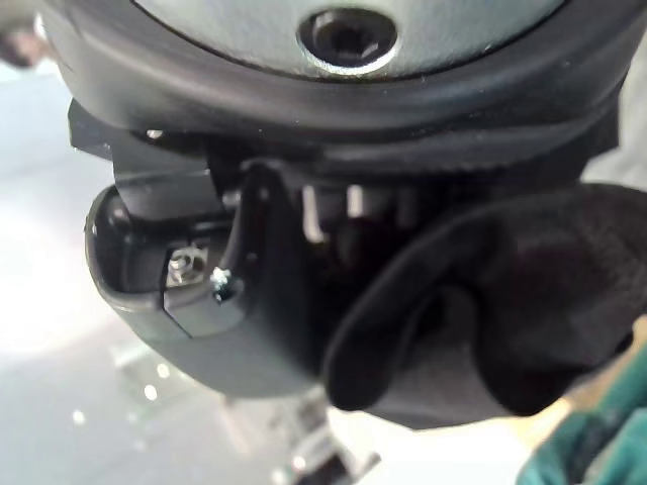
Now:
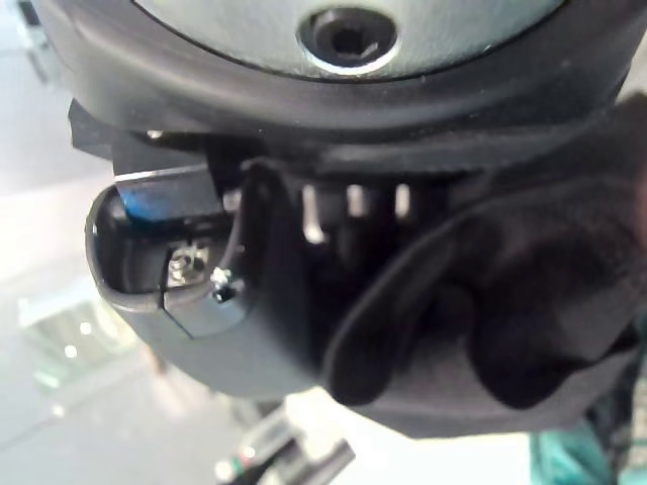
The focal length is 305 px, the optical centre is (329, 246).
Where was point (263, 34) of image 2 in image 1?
on the gripper
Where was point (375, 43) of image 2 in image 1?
on the gripper
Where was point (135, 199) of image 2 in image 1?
on the gripper
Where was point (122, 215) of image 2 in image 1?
on the gripper
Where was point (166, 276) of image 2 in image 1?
on the gripper
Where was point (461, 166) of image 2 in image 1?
on the gripper
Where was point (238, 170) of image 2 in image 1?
on the gripper
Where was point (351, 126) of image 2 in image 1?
on the gripper
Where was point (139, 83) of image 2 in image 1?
on the gripper
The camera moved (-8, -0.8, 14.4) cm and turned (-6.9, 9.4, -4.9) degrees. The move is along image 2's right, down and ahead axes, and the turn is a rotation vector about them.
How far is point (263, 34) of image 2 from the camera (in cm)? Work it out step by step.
In image 1: it moves with the camera, so can't triangulate
Estimated depth ≈ 4.3 cm
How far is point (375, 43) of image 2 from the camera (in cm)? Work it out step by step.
In image 1: it moves with the camera, so can't triangulate
Estimated depth ≈ 4.5 cm
